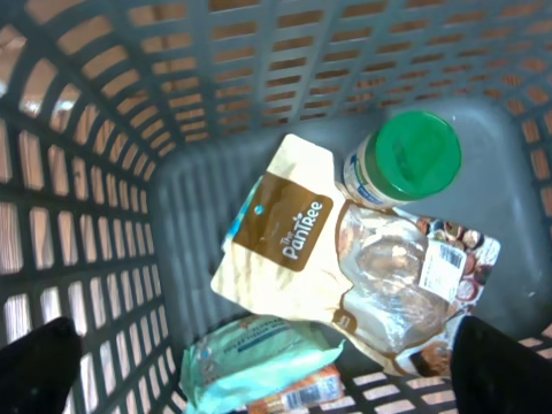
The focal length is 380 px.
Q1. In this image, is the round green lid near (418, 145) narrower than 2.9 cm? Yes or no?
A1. No.

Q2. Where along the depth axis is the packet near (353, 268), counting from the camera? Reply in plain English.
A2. Estimated at 32.1 cm.

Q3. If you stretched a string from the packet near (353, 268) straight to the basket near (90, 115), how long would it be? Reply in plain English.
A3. It comes to 23.5 cm.

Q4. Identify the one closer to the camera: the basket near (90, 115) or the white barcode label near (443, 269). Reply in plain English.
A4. The basket, it seems.

